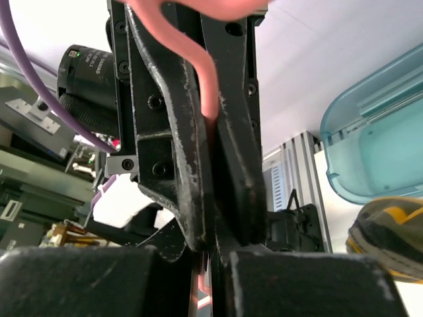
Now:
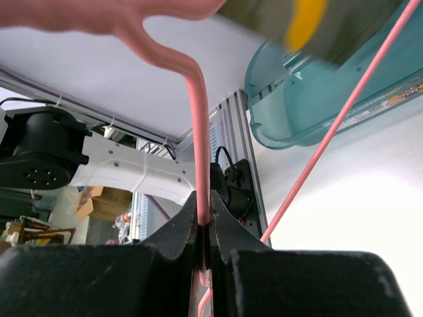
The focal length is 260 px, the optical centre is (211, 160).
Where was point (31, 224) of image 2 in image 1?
[72, 227]
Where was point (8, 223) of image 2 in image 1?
[54, 225]
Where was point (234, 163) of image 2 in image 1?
[300, 206]
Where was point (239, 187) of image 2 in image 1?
[306, 232]
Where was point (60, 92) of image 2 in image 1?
hidden
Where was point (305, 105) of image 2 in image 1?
[383, 158]
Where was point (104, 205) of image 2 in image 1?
hidden
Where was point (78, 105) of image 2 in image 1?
hidden
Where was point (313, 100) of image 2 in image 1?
[394, 154]
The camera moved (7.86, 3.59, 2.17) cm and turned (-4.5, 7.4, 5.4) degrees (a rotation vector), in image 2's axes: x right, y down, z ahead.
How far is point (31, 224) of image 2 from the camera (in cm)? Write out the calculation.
In image 1: (72, 227)
Lens distortion: small
Corrected for the turn = (72, 227) rotated by (4.5, -7.4, -5.4) degrees = (35, 225)
Disparity in x = 35 − 31 = 4 px, too small to triangulate
Depth ≈ 412.9 cm
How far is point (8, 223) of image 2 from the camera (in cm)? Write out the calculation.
In image 1: (54, 225)
Lens distortion: small
Corrected for the turn = (54, 225) rotated by (4.5, -7.4, -5.4) degrees = (14, 226)
Disparity in x = 14 − 8 = 6 px, too small to triangulate
Depth ≈ 397.2 cm
